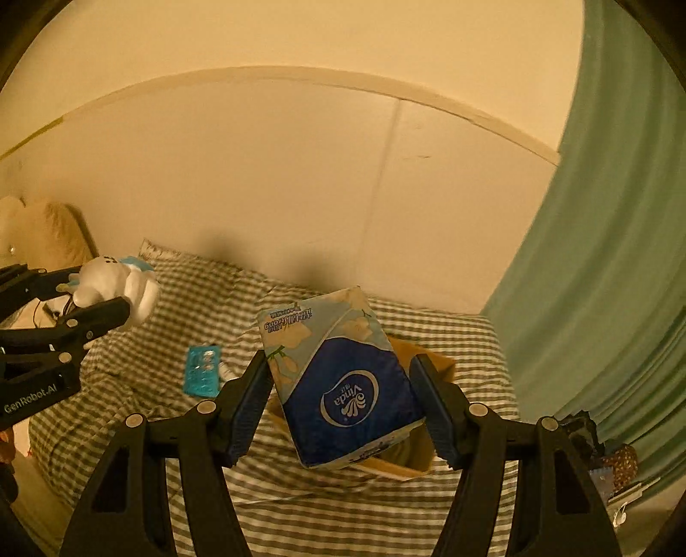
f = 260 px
Between the spot at pixel (353, 498) and the spot at pixel (371, 93), how much farther out is the latter?
A: 5.4 cm
B: 9.0 cm
A
Can you measure the spot at pixel (297, 124) to the spot at pixel (457, 396)?
A: 82.3 cm
B: 22.8 cm
C: 43.3 cm
C
How far from the spot at pixel (387, 154) is the spot at pixel (353, 498)?
A: 51.3 cm
B: 95.0 cm
A
distance camera the spot at pixel (457, 396)
A: 13.3 cm
B: 8.0 cm
C: 4.8 cm
D: 2.9 cm
B
Camera-to-spot at pixel (396, 123) range?
A: 13.0 cm
B: 35.2 cm
C: 21.4 cm
D: 57.9 cm
B
